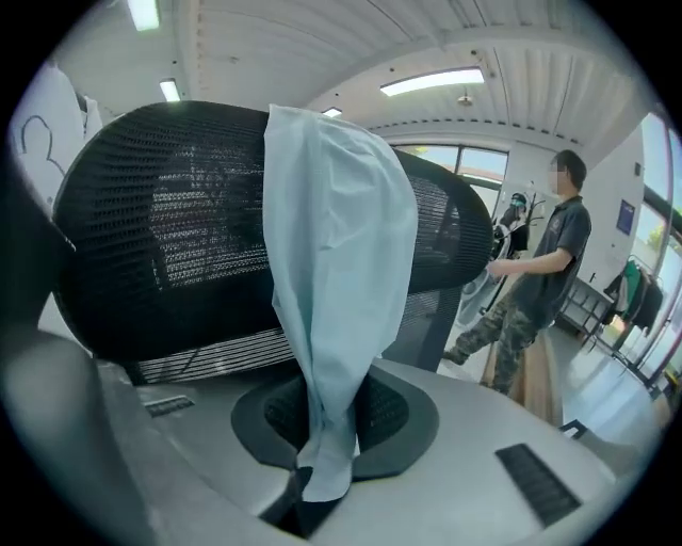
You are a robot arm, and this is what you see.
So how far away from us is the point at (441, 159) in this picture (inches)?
99.6
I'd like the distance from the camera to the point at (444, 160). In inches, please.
98.1
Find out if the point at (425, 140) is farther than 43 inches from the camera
Yes
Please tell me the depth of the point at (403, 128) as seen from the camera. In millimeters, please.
2615
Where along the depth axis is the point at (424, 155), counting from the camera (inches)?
108.2
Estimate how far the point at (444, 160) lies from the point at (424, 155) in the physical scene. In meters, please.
0.469
